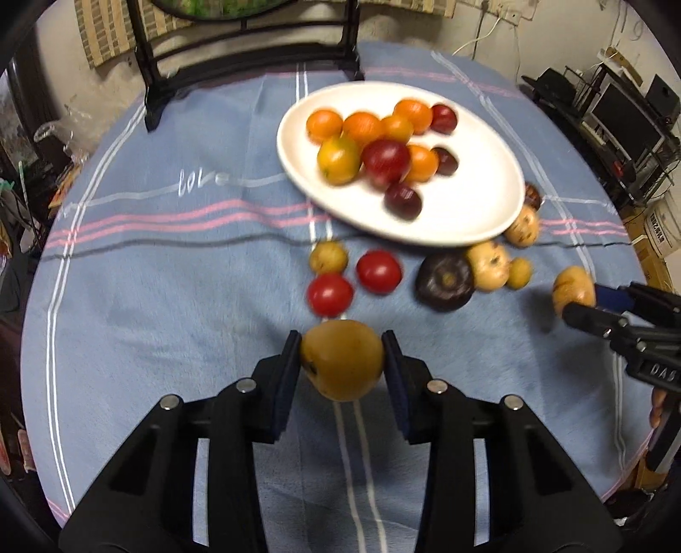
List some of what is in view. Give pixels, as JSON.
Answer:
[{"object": "monitor", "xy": [629, 123]}]

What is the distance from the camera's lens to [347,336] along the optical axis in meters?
0.102

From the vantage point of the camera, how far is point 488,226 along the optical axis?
7.54 inches

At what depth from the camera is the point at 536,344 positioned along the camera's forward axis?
17.1cm

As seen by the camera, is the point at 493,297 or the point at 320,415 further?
the point at 493,297

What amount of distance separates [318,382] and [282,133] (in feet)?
0.698

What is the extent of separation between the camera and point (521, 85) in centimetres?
84.7

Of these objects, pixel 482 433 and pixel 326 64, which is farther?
pixel 326 64

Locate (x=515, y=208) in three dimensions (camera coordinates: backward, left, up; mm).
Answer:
(-195, -160, 56)

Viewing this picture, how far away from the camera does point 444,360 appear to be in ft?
0.557

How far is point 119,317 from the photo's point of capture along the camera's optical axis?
0.162 metres

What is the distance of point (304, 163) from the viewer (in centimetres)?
22.3

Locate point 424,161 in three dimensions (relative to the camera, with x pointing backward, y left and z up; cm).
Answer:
(-21.0, -7.6, 9.6)

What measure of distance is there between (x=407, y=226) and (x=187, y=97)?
0.430 meters

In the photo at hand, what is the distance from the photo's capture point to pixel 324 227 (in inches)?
8.31

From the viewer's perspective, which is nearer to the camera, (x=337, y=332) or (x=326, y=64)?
(x=337, y=332)

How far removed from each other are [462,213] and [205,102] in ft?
1.289

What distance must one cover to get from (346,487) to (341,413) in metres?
0.055
